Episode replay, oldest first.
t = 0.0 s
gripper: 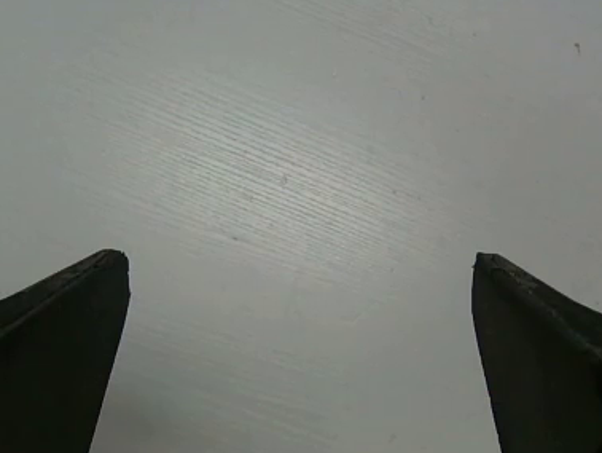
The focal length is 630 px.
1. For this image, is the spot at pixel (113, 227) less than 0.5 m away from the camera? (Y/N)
Y
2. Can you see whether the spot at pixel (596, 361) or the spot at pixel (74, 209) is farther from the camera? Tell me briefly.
The spot at pixel (74, 209) is the farther one.
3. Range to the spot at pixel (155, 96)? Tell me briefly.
Roughly 0.413 m.
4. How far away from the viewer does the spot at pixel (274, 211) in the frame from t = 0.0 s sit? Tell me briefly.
0.425 m, roughly.
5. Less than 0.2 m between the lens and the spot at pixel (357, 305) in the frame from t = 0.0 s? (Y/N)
N
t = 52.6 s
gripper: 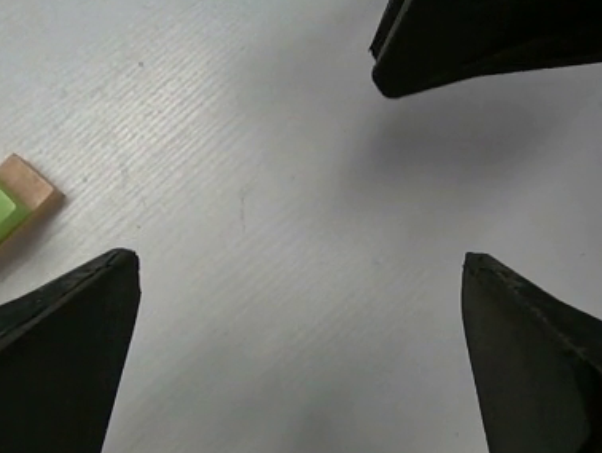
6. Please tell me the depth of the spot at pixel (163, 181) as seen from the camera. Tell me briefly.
I'd say 0.315 m.
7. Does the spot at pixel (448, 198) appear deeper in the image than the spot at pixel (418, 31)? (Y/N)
Y
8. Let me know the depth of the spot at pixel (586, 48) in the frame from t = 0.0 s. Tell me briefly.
About 0.481 m from the camera.
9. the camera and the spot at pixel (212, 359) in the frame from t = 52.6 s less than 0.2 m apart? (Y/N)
N
